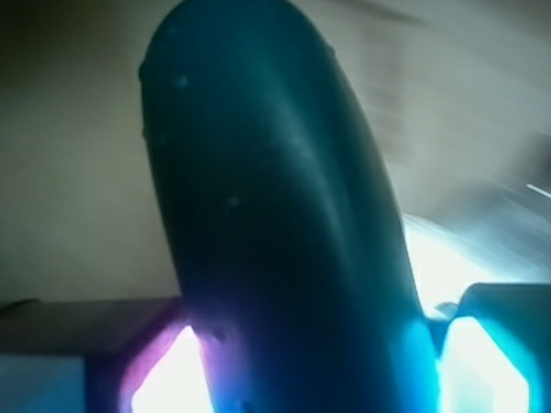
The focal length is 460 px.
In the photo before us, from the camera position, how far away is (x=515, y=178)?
0.098 meters

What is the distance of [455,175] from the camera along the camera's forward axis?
9.9 centimetres

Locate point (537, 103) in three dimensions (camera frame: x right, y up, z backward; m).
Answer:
(0.060, 0.023, -0.098)

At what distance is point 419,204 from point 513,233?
2.2 cm

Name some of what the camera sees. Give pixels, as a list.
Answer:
- dark green plastic pickle (270, 242)

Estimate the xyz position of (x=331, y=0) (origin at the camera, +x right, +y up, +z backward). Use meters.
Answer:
(0.012, 0.047, -0.099)

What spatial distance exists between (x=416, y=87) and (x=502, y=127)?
0.022m

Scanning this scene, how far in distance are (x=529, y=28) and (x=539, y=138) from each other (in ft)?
0.085

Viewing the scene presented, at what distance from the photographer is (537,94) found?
9.8cm

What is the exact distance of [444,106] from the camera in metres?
0.099

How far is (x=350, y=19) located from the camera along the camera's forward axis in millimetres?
99

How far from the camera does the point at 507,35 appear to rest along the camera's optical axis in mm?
98

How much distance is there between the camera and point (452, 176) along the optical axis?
0.325ft

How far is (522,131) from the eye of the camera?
3.87 inches
